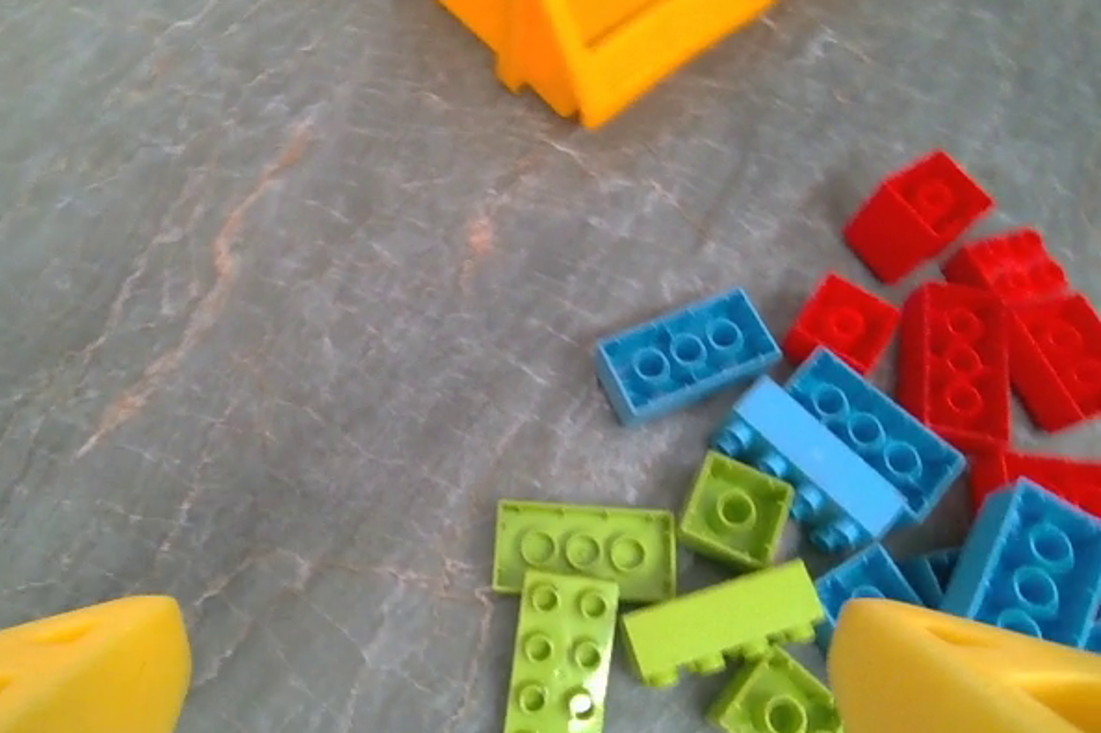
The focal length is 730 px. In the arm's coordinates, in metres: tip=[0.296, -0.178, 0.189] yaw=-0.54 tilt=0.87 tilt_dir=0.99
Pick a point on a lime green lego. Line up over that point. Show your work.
Lime green lego: pixel (567, 611)
Spot straight below the gripper: (492, 668)
Offset right in the picture ≈ 0.025 m
Offset up in the picture ≈ 0.017 m
Picture right, in the arm's axes = (cos(yaw), sin(yaw)) = (cos(-0.54), sin(-0.54)) = (0.858, -0.514)
Picture up, in the arm's axes = (-sin(yaw), cos(yaw)) = (0.514, 0.858)
Move = offset right * picture right + offset up * picture up = 0.025 * (0.858, -0.514) + 0.017 * (0.514, 0.858) = (0.030, 0.002) m
New position = tip + move = (0.296, -0.178) + (0.030, 0.002) = (0.326, -0.176) m
Length of the move = sqrt(0.030^2 + 0.002^2) = 0.030 m
Lined up before moving (within 0.02 m)? 0.030 >= 0.02, so no
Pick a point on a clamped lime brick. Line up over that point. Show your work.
Clamped lime brick: pixel (736, 509)
Spot straight below the gripper: (492, 668)
Offset right in the picture ≈ 0.088 m
Offset up in the picture ≈ 0.052 m
Picture right, in the arm's axes = (cos(yaw), sin(yaw)) = (cos(-0.54), sin(-0.54)) = (0.858, -0.514)
Picture up, in the arm's axes = (-sin(yaw), cos(yaw)) = (0.514, 0.858)
Move = offset right * picture right + offset up * picture up = 0.088 * (0.858, -0.514) + 0.052 * (0.514, 0.858) = (0.102, -0.001) m
New position = tip + move = (0.296, -0.178) + (0.102, -0.001) = (0.398, -0.179) m
Length of the move = sqrt(0.102^2 + (-0.001)^2) = 0.102 m
Lined up before moving (within 0.02 m)? 0.102 >= 0.02, so no
